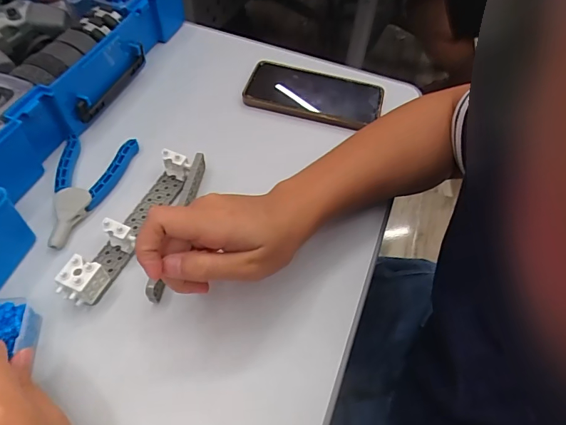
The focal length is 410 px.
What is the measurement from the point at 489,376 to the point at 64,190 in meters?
0.369

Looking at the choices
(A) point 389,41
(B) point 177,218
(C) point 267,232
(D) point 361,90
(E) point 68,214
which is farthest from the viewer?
(A) point 389,41

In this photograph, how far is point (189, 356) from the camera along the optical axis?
313mm

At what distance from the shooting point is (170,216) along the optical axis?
247 mm

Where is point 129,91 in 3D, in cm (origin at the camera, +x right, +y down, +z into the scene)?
(-17.8, -14.0, 47.0)

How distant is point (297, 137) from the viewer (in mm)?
475

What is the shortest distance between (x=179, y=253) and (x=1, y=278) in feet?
0.578

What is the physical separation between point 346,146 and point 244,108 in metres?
0.159

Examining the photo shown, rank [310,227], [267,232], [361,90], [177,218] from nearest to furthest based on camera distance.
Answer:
[177,218], [267,232], [310,227], [361,90]

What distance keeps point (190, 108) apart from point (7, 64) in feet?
0.627

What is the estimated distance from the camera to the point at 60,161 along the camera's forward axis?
39.1 centimetres

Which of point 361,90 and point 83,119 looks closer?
point 83,119

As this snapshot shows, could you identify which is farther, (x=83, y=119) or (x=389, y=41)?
(x=389, y=41)

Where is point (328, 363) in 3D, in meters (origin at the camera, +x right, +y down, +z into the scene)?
(0.035, 0.117, 0.315)

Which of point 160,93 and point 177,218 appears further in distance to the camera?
point 160,93

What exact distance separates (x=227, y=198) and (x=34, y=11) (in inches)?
14.10

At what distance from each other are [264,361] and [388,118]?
24.1 centimetres

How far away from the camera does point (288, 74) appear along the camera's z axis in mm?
480

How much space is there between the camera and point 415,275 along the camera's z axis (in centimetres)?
49.2

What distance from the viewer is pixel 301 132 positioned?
0.469 m

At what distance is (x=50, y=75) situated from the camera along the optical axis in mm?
386

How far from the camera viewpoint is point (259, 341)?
0.327 m

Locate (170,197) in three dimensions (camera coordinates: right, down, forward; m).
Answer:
(-0.108, -0.014, 0.391)
